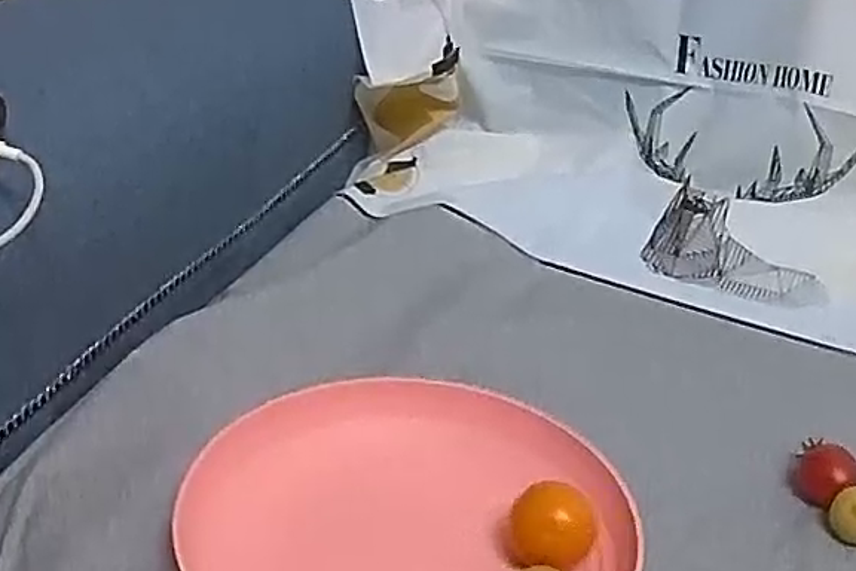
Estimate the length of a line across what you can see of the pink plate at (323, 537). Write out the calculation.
Actual size ≈ 19.9 cm
Opposite edges: (171, 544), (644, 544)
Size in the image = 644 - 171 = 473 px
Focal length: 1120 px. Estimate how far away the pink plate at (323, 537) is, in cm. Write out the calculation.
Distance from the camera = focal length · actual size / size in the image = 1120 · 19.9 / 473 = 47.1 cm
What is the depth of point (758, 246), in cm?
72.3
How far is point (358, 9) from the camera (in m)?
0.742
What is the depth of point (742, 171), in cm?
76.0
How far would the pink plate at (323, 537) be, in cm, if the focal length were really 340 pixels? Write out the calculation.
Distance from the camera = focal length · actual size / size in the image = 340 · 19.9 / 473 = 14.3 cm
